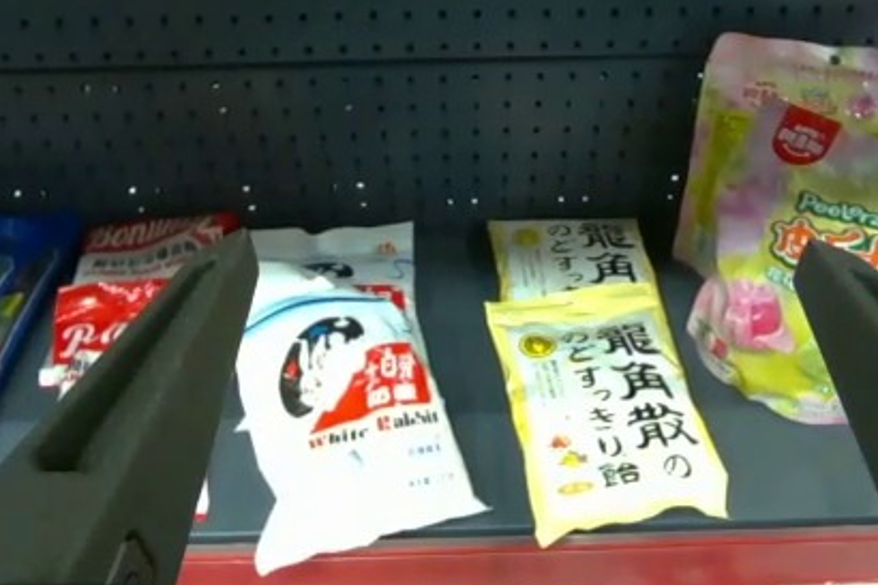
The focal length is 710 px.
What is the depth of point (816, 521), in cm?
44.2
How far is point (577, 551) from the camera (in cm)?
42.8
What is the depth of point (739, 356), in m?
0.493
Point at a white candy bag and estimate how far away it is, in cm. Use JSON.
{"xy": [358, 453], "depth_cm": 41.8}
